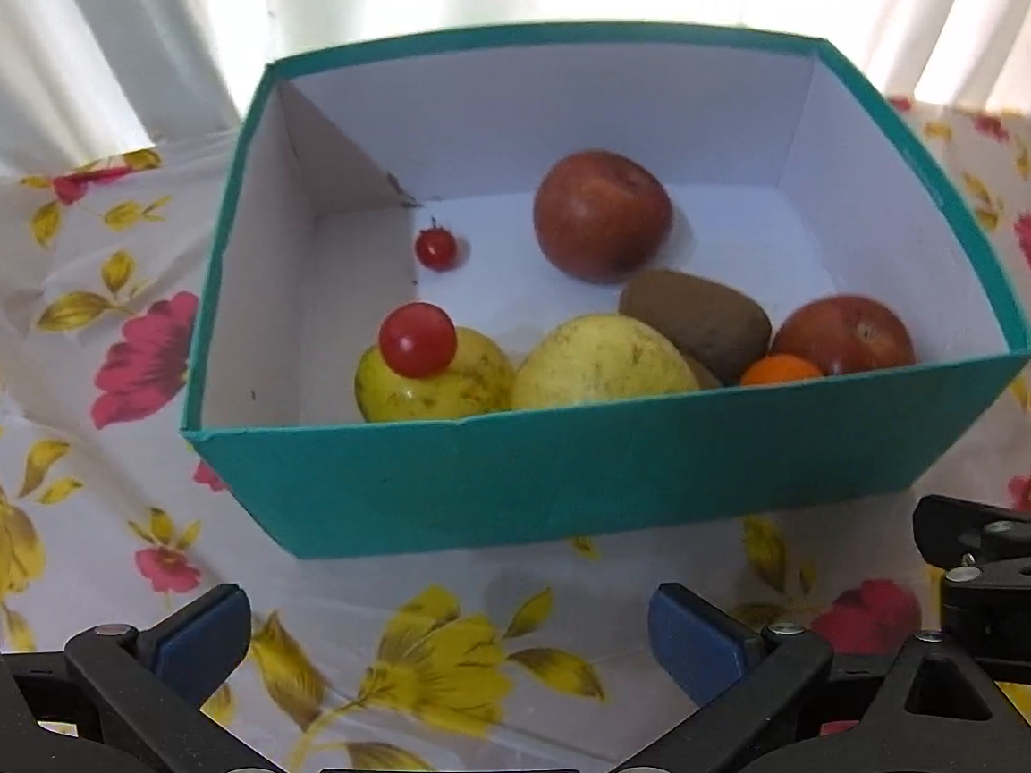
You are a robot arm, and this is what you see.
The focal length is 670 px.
(1) how wide the small red tomato at (417,332) is?
Solution: 1.0 inches or so.
(2) Estimate depth: the small red tomato at (417,332).
Solution: I'd say 8.7 inches.
(3) Find the distance between the teal open-top box at (804,191) and the reddish fruit at (844,332).
Solution: Straight line: 5.4 inches.
